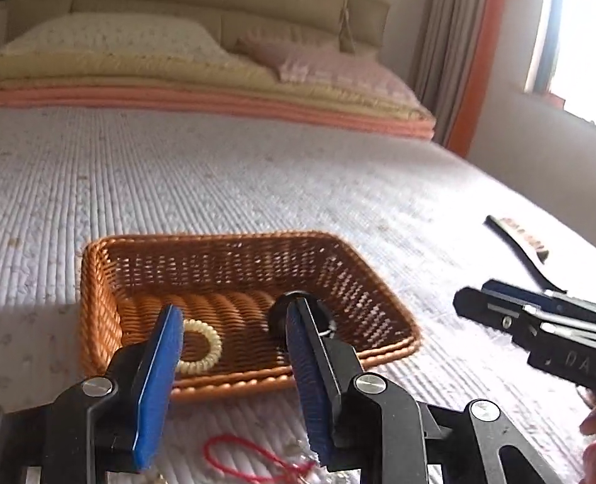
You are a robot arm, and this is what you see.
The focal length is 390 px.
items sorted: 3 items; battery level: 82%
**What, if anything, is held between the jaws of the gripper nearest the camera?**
Nothing

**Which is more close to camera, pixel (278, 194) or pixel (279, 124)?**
Pixel (278, 194)

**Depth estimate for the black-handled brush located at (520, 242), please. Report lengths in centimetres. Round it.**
~77 cm

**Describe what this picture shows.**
A gripper with blue-lined jaws reaches toward a brown woven basket holding a cream coiled ring and a dark object on a bed, with a brush and another gripper off to the right.

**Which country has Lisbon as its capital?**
Lisbon is the capital of Portugal.

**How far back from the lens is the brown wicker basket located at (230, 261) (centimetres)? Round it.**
~41 cm

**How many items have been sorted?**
3 items have been sorted.

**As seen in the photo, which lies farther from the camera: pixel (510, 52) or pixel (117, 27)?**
Pixel (510, 52)

